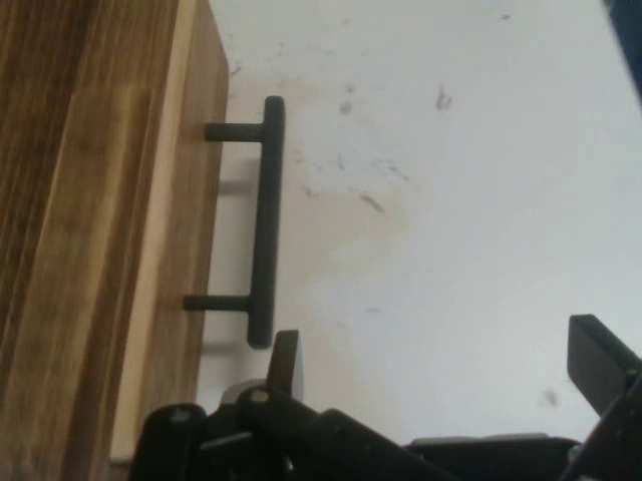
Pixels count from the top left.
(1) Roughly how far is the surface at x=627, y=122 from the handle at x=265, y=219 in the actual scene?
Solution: 29.9 cm
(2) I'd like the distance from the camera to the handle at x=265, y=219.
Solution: 41.6 cm
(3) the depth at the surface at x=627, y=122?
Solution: 48.5 cm
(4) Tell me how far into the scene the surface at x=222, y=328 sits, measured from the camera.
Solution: 43.3 cm
